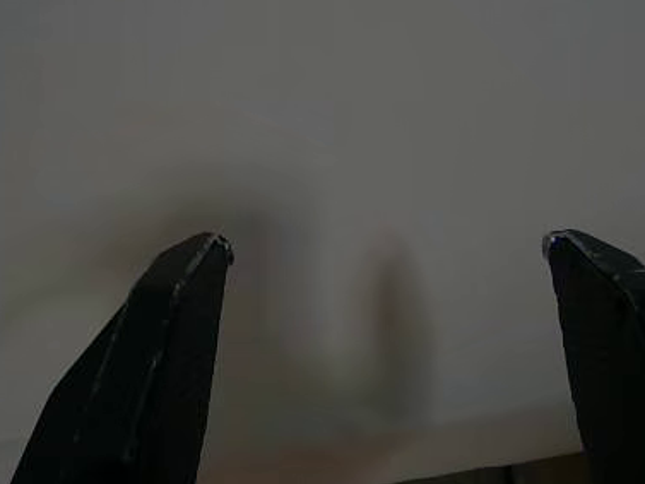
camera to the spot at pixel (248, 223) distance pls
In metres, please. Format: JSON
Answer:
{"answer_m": 0.210}
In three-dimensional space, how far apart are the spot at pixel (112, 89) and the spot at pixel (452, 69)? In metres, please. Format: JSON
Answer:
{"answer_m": 0.113}
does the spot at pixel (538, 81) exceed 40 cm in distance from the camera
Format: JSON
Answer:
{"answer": false}
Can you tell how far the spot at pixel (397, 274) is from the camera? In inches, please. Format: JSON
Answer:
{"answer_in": 7.8}
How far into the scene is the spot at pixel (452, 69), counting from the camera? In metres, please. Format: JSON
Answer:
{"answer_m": 0.204}
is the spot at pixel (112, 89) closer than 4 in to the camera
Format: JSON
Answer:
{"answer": false}
